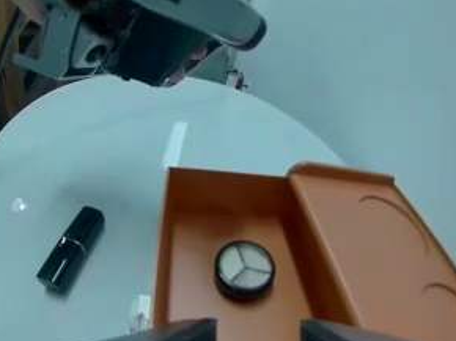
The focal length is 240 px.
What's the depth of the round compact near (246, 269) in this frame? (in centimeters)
I'd say 18.4 centimeters.
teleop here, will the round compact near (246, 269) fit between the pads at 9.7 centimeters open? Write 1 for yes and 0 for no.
1
